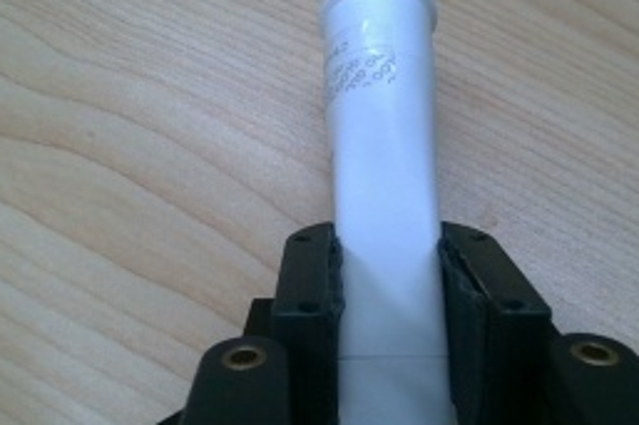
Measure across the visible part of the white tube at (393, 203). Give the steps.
True size ≈ 1.5 cm
Edge pixels: (337, 206), (436, 201)
Size in the image = √((436 - 337)² + (206 - 201)²) = 99 px
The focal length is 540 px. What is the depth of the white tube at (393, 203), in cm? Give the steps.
Depth = focal length · true size / size in the image = 540 · 1.5 / 99 = 8.2 cm
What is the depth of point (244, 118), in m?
0.14
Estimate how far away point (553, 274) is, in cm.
12.3
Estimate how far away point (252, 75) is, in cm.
14.1
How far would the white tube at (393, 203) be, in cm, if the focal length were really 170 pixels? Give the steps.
Depth = focal length · true size / size in the image = 170 · 1.5 / 99 = 2.6 cm
